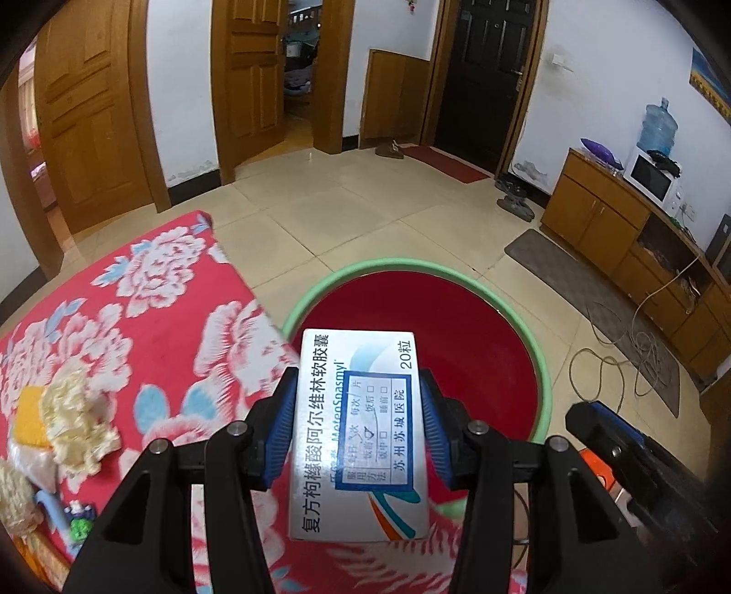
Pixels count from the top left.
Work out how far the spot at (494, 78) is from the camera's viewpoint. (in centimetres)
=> Around 159.9 centimetres.
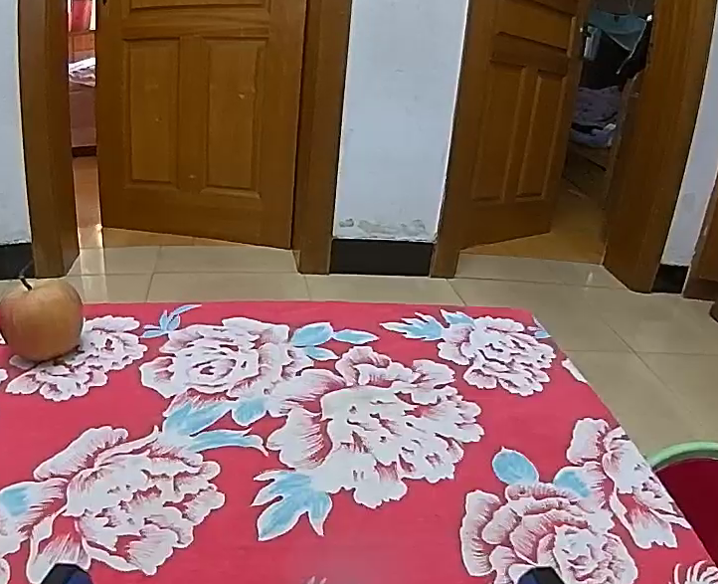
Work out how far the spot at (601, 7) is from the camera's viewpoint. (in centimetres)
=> Around 389.7 centimetres.
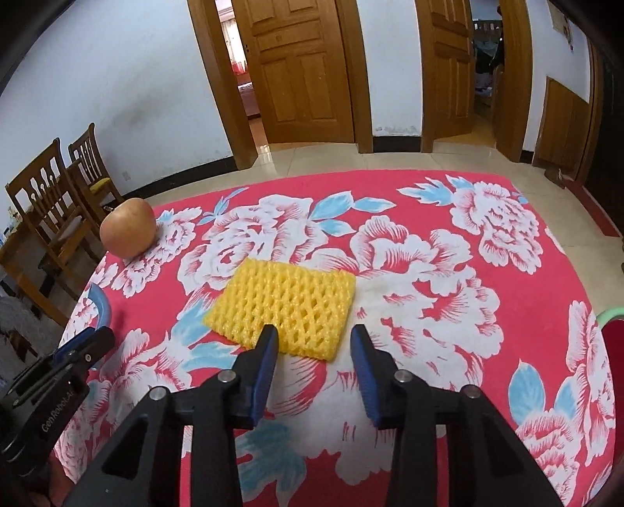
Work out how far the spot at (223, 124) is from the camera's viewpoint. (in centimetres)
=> Around 132.4 centimetres.
